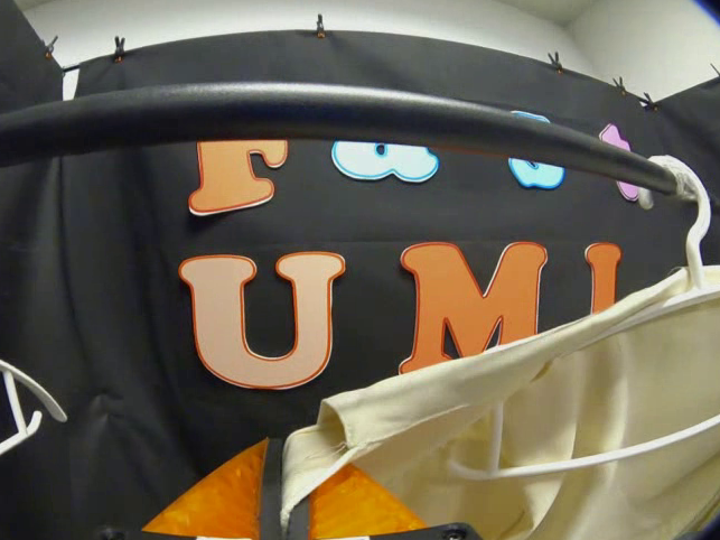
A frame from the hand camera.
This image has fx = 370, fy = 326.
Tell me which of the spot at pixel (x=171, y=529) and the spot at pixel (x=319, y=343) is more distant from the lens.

the spot at pixel (x=319, y=343)

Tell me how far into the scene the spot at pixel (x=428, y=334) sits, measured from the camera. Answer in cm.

73.1 cm

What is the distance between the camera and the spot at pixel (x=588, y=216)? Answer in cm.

83.5 cm

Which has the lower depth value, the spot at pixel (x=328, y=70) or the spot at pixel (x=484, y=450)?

the spot at pixel (x=484, y=450)

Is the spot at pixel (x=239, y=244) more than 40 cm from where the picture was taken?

yes

